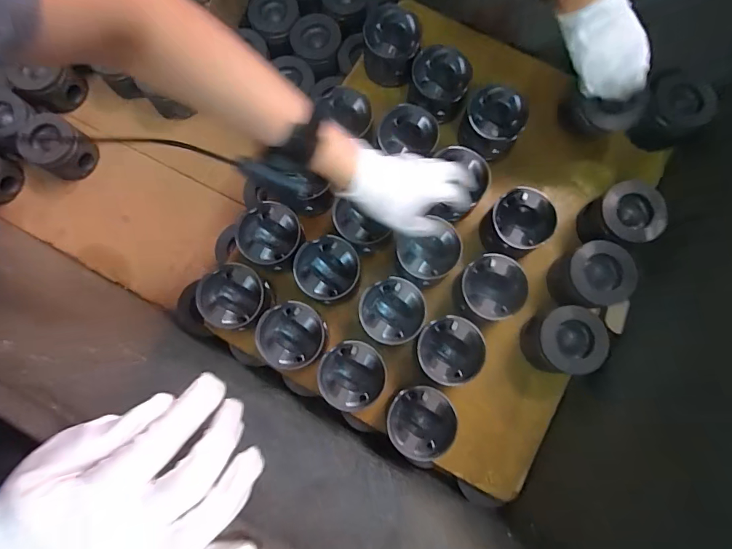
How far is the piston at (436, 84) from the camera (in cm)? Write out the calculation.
Endpoints: (457, 49), (432, 114)
Physical size ≈ 11.1 cm
Size in pixels = sqrt((457 - 432)^2 + (114 - 49)^2) = 70 px
Focal length ≈ 410 px
Depth = focal length * physical size / size in pixels = 410 * 11.1 / 70 = 65.0 cm
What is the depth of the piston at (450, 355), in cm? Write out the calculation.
Endpoints: (450, 315), (450, 386)
Physical size ≈ 9.7 cm
Size in pixels = 386 - 315 = 71 px
Depth = focal length * physical size / size in pixels = 410 * 9.7 / 71 = 56.0 cm
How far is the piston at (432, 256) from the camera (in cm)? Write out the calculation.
Endpoints: (430, 216), (430, 286)
Physical size ≈ 10.1 cm
Size in pixels = 286 - 216 = 70 px
Depth = focal length * physical size / size in pixels = 410 * 10.1 / 70 = 59.2 cm
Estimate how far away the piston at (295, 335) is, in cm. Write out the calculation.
Endpoints: (254, 334), (326, 334)
Physical size ≈ 10.1 cm
Size in pixels = 326 - 254 = 72 px
Depth = focal length * physical size / size in pixels = 410 * 10.1 / 72 = 57.5 cm
